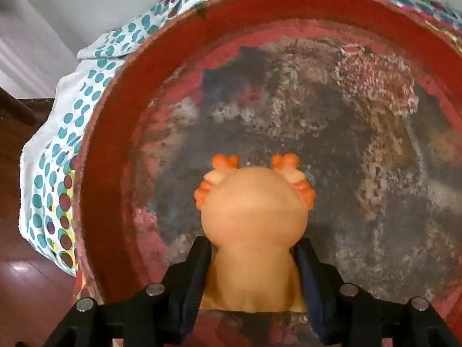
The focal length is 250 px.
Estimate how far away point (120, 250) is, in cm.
13.6
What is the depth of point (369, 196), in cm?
14.4
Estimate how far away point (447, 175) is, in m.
0.14
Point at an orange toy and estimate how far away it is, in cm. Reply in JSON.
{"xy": [254, 210], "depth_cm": 10.1}
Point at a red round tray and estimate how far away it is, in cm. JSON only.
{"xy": [451, 225], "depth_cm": 13.1}
